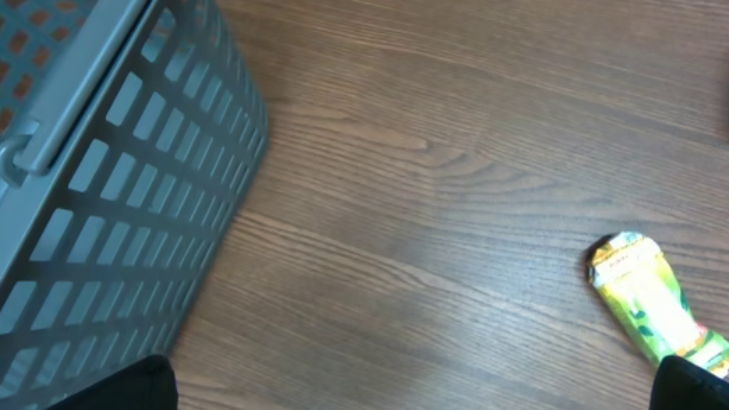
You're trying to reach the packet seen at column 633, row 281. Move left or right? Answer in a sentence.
From the hand's current position, the packet seen at column 633, row 281 is to the right.
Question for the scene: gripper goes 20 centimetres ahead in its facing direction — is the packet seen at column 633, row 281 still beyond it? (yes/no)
Yes
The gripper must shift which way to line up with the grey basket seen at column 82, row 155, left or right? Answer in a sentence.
Aligning the TCP with the grey basket seen at column 82, row 155 requires a shift to the left.
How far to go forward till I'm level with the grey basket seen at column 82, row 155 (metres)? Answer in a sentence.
Only counting the approach direction, the grey basket seen at column 82, row 155 is forward of the fingertip plane by 0.120 metres.
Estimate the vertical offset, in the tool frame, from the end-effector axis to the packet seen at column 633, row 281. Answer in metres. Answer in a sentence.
For the arm to point straight at the packet seen at column 633, row 281, its up/down shift in the gripper's own frame is 0.145 metres down.
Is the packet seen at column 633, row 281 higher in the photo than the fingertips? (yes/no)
Yes.
